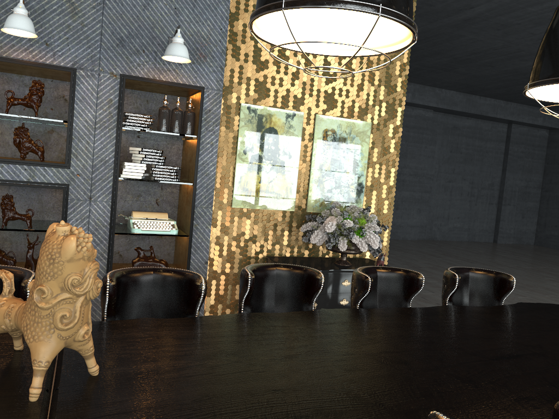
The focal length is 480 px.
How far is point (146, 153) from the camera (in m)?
4.508
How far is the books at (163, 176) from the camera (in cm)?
461.4
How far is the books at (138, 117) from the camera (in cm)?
448.1
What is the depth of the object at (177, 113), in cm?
451.5
